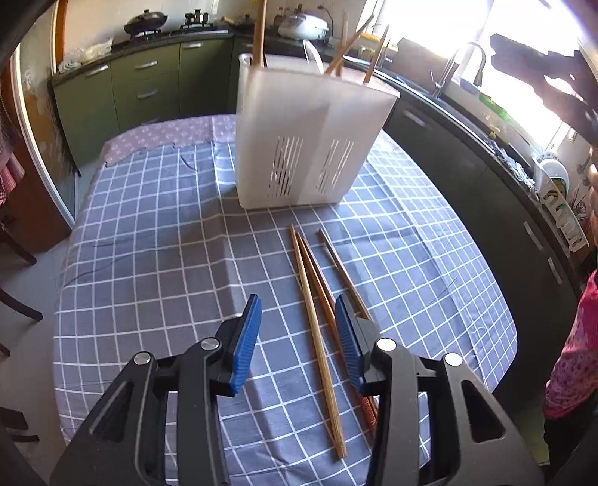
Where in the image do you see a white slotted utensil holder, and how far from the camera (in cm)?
(307,142), 19.3 cm

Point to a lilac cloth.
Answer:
[168,135]

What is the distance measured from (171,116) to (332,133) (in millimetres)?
1697

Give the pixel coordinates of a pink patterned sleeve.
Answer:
(576, 354)

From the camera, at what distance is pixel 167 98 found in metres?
1.17

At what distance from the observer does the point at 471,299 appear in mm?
253

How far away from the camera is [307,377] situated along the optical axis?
16.8 centimetres

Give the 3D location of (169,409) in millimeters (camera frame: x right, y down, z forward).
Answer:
(-101, 130, 125)

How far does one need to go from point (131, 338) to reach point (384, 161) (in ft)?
1.51

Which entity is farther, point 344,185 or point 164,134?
point 164,134

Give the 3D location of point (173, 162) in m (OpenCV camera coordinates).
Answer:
(-0.174, -0.116, 0.277)

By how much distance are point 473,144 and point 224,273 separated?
2.693 ft

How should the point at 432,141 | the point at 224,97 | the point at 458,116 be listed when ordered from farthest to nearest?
the point at 224,97
the point at 458,116
the point at 432,141

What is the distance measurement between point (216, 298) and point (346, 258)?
0.457ft

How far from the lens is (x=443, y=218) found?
13.39 inches

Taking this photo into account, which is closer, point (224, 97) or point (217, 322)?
point (217, 322)

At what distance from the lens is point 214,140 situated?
321 millimetres

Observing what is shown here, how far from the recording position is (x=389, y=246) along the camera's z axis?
0.886 ft

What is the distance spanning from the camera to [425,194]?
0.37m

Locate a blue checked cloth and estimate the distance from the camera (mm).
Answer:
(149, 243), 203 mm

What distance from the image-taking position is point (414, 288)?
24.3cm
